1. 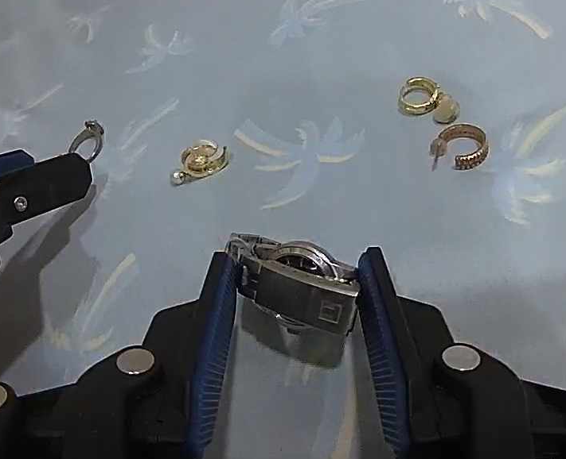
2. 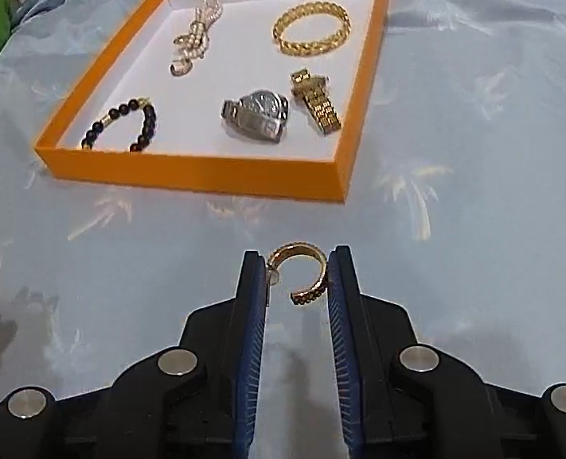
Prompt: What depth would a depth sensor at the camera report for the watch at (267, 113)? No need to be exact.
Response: 11 inches

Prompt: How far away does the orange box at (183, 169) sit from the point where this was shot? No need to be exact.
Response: 10 inches

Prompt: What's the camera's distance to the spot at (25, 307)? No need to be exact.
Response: 10 inches

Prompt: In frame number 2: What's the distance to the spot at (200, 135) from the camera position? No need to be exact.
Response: 12 inches

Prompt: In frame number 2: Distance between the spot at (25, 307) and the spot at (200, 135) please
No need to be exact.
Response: 6 inches

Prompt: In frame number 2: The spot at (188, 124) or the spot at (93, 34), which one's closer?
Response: the spot at (188, 124)

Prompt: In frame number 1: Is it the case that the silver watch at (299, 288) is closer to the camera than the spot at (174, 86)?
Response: yep

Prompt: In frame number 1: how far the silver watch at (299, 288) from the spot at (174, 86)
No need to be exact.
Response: 6 inches

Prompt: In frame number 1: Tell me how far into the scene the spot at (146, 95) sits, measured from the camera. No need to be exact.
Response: 9 inches

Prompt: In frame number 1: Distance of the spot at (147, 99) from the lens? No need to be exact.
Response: 9 inches

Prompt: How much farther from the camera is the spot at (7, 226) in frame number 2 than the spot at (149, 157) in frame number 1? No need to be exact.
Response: 4 inches

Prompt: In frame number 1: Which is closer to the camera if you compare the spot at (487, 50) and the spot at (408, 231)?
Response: the spot at (408, 231)

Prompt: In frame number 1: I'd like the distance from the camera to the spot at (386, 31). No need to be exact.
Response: 8 inches

